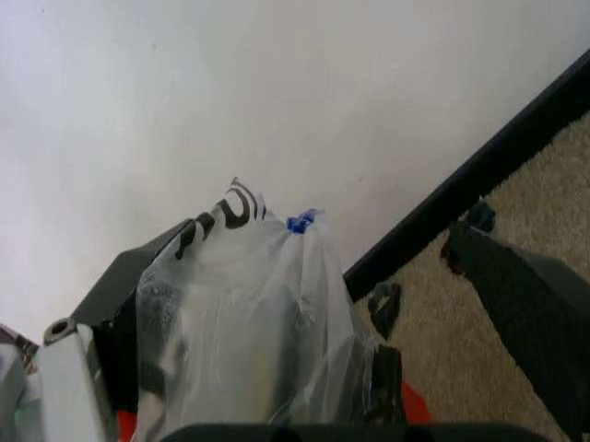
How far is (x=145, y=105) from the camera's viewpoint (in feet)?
1.370

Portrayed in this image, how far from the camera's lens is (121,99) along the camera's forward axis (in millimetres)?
418

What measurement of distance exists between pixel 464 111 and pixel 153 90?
40.5 centimetres

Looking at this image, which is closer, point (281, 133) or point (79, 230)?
point (281, 133)

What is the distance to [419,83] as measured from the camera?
1.183 feet

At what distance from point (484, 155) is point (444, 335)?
0.597 ft

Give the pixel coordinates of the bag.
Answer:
(248, 323)

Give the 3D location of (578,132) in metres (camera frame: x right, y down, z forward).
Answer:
(0.334, -0.079, 0.345)

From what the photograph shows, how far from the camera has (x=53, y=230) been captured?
1.838 ft

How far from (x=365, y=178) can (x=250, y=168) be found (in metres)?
0.168

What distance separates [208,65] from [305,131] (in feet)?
0.457

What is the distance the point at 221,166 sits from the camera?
0.448 meters

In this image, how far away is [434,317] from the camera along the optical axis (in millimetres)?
399

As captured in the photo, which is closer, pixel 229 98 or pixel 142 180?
pixel 229 98

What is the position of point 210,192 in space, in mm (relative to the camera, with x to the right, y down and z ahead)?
(-127, -35, 473)

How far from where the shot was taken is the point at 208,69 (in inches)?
15.09

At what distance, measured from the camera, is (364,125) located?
393mm

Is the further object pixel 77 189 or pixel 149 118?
pixel 77 189
